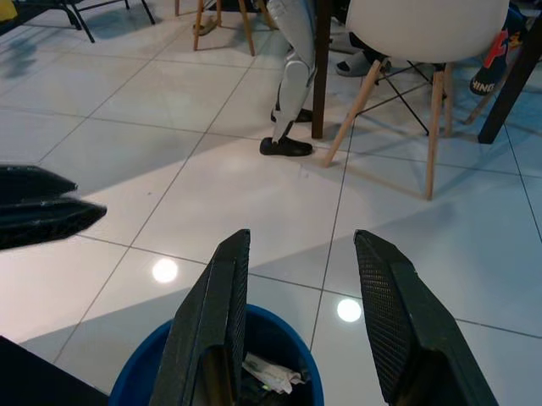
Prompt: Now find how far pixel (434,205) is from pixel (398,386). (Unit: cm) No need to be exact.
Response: roughly 101 centimeters

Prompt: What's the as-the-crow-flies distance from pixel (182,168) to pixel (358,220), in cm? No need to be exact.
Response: roughly 60 centimeters

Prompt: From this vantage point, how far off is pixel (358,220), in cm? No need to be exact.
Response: roughly 97 centimeters

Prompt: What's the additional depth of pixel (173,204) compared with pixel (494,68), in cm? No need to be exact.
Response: roughly 28 centimeters

